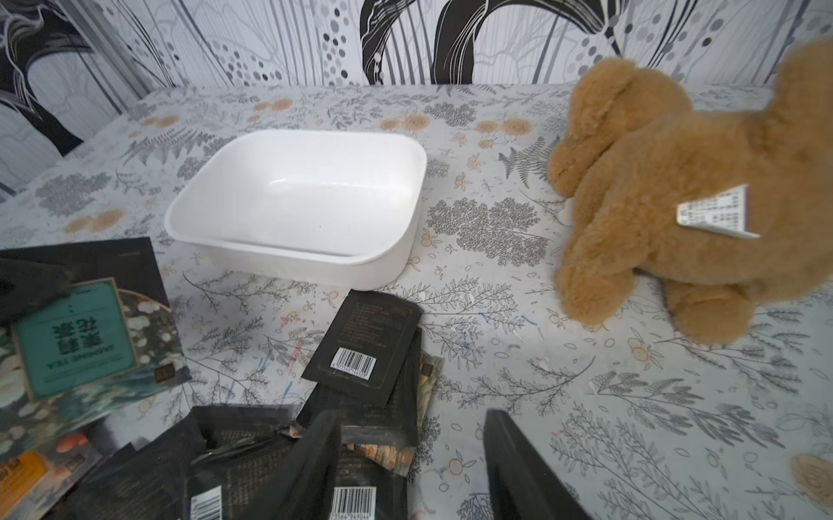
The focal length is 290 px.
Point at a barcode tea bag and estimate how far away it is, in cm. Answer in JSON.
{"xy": [360, 354], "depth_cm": 23.6}
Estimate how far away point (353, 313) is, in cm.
26.7
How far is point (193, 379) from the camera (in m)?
0.256
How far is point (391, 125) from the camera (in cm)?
45.5
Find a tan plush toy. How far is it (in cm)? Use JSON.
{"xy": [681, 154], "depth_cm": 16.5}
